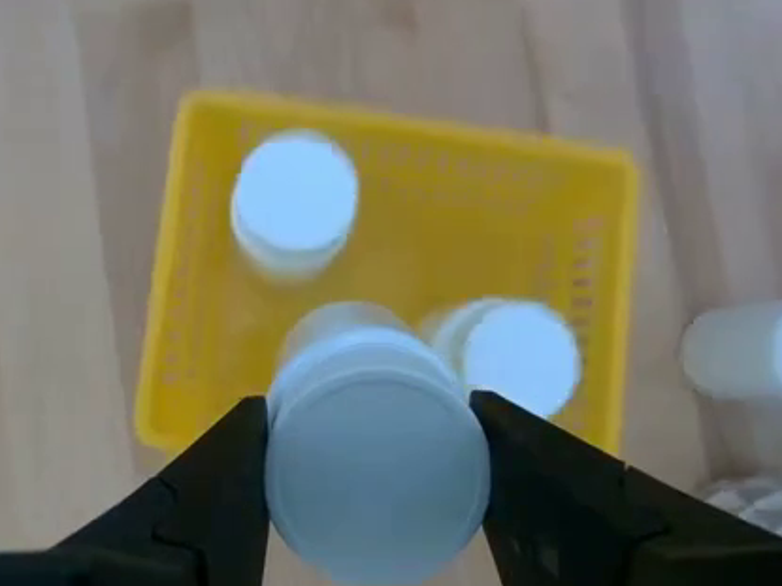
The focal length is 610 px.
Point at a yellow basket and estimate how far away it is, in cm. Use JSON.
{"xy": [496, 215], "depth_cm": 23.7}
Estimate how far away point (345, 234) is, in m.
0.17
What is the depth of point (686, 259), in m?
0.26
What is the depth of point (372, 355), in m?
0.09
